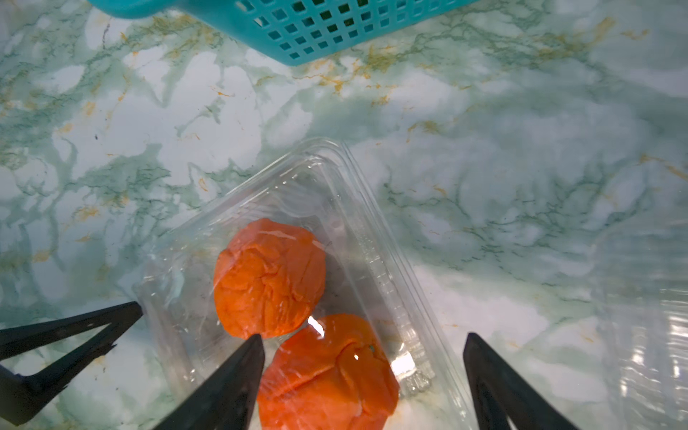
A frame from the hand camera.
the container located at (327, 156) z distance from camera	18.4 cm
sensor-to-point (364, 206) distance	17.7 cm
